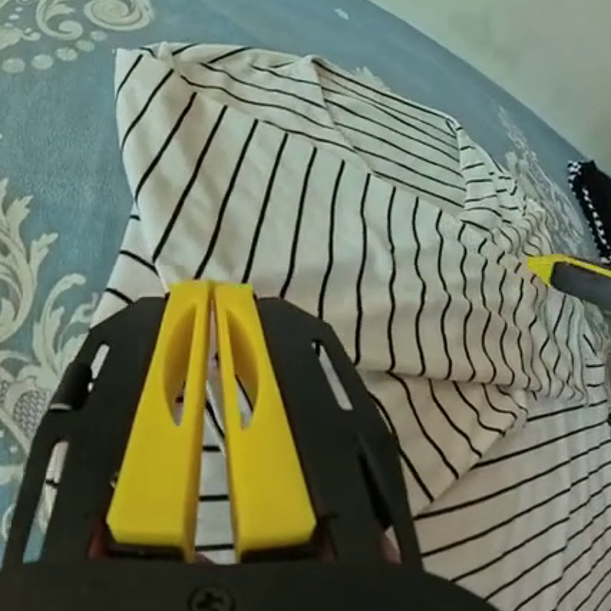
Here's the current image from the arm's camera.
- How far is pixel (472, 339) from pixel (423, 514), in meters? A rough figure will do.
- 0.18 m
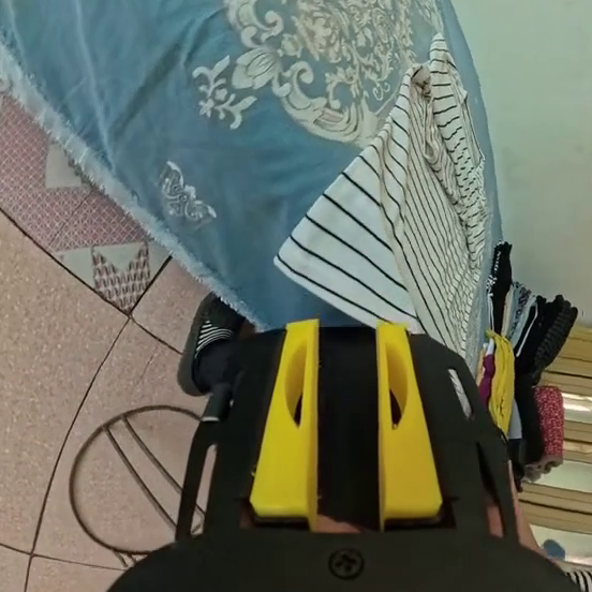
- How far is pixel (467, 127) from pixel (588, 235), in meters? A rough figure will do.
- 1.17 m
